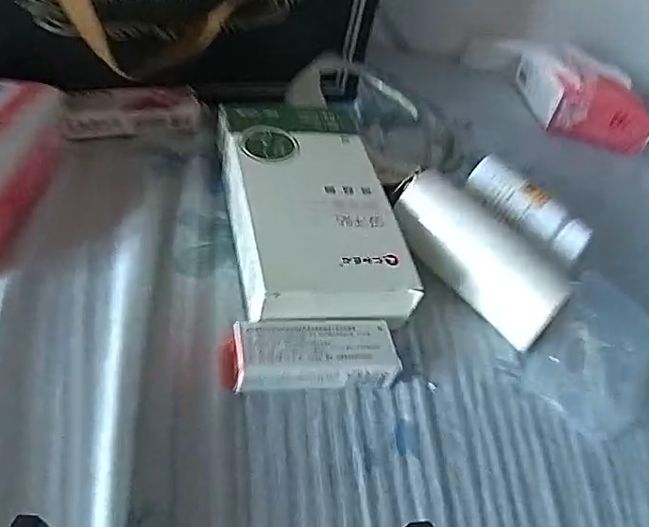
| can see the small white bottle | YES |
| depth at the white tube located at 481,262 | 0.28 m |
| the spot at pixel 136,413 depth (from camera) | 0.22 m |
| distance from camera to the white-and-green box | 0.27 m |
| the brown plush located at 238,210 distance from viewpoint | brown plush not visible |
